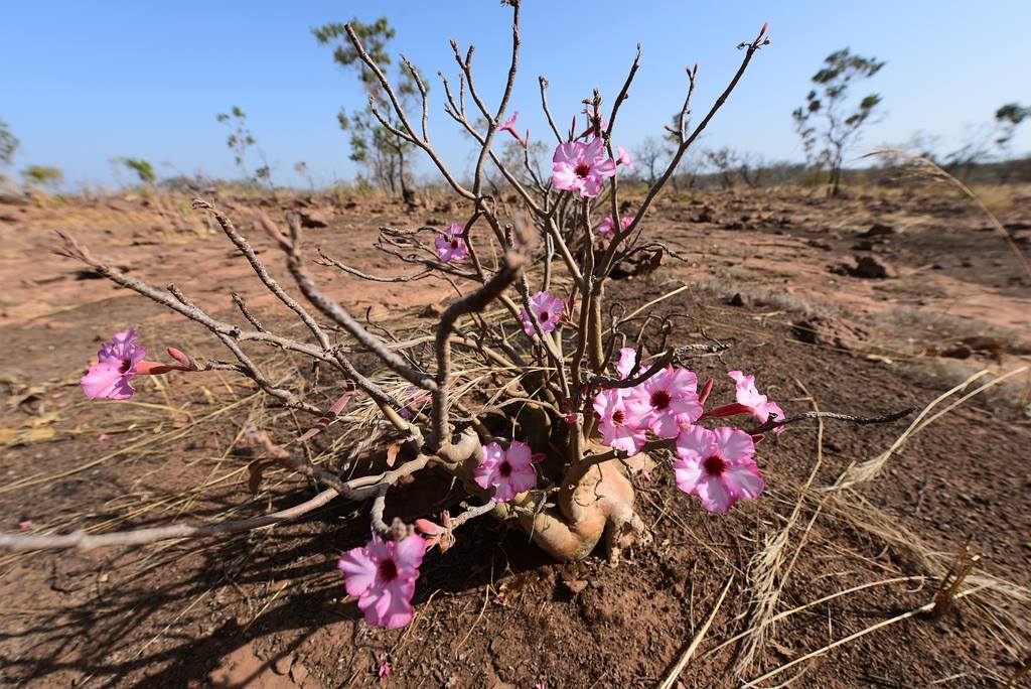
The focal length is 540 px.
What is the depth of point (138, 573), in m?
0.723
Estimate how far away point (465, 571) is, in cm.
69.9
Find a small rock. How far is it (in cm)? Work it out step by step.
Location: (830, 332)
Edge pixels: (791, 327), (868, 338)
Apparent size = sqrt((868 - 791)^2 + (338 - 327)^2) = 78 px
True size ≈ 17.0 cm
Depth = focal length * true size / apparent size = 540 * 17.0 / 78 = 117.7 cm
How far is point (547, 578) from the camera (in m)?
0.672
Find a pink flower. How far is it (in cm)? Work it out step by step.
Location: (384, 577)
Edge pixels: (378, 626), (390, 541)
Apparent size = sqrt((390 - 378)^2 + (626 - 541)^2) = 86 px
True size ≈ 6.3 cm
Depth = focal length * true size / apparent size = 540 * 6.3 / 86 = 39.6 cm
